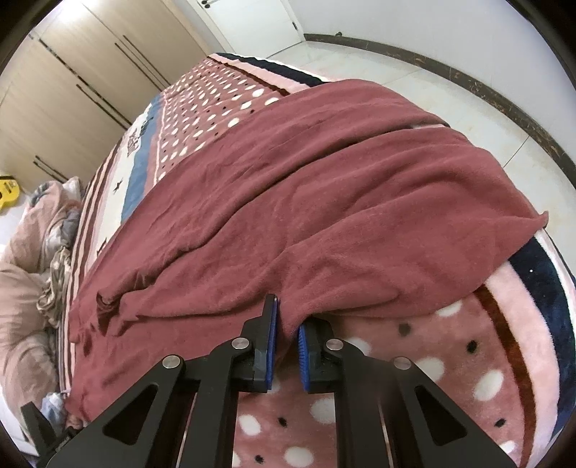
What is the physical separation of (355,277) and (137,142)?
2.445ft

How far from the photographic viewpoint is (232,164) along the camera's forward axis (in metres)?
0.206

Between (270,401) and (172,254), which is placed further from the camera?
(172,254)

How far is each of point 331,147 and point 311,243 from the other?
0.087 meters

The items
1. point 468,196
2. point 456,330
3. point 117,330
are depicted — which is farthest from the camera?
point 117,330

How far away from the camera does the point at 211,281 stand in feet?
0.529

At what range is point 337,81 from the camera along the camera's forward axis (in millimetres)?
207

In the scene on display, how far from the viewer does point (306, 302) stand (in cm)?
10.7

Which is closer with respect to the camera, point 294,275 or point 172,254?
point 294,275

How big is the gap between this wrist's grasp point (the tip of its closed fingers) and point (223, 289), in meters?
0.050

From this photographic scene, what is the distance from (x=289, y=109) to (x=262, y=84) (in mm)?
158

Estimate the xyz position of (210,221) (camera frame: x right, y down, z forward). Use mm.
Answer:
(-62, -20, 183)

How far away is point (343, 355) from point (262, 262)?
9.0 centimetres

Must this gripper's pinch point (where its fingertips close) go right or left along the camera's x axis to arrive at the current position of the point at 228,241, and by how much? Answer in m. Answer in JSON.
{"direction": "left", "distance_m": 0.043}

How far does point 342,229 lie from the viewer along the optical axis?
12.5 centimetres

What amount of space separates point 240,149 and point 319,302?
6.88 inches

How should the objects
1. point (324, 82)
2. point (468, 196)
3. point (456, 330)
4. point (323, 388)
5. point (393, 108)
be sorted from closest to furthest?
point (323, 388), point (456, 330), point (468, 196), point (393, 108), point (324, 82)

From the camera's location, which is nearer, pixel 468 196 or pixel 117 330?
pixel 468 196

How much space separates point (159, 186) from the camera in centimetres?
25.6

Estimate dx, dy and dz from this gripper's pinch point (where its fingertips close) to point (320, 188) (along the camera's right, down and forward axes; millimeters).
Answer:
(25, -76, 19)

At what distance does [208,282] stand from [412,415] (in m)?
0.155

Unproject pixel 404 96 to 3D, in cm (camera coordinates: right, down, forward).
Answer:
(63.8, -78.2, 83.8)

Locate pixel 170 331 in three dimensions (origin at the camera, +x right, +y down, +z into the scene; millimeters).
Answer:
(-101, 77, 171)

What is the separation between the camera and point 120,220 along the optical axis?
340 millimetres

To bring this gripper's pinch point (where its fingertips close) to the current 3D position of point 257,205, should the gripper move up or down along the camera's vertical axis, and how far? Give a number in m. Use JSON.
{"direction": "up", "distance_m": 0.067}

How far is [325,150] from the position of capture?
164 millimetres

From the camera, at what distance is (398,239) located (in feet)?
0.377
